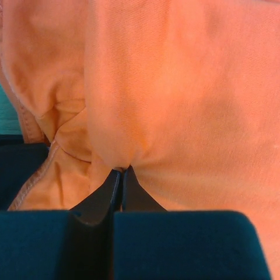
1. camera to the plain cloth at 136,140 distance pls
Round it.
~13 cm
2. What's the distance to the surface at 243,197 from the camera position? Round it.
~15 cm
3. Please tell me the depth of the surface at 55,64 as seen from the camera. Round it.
~13 cm
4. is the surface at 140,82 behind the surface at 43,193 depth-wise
No
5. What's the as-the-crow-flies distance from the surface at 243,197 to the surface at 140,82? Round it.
~10 cm
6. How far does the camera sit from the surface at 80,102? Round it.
~14 cm
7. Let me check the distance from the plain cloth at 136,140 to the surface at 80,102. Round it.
~4 cm
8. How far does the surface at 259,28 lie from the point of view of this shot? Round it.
~12 cm
